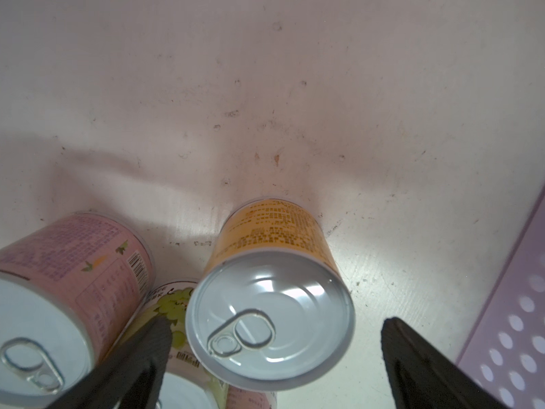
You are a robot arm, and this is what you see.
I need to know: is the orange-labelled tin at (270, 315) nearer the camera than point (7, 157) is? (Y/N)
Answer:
Y
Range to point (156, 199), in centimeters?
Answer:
Roughly 14.7 centimeters
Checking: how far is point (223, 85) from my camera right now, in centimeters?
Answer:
Roughly 12.6 centimeters
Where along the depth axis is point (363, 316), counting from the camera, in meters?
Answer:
Roughly 0.177 meters
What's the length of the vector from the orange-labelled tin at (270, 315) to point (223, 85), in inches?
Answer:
Roughly 4.5 inches
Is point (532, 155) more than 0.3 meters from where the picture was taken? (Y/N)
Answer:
N
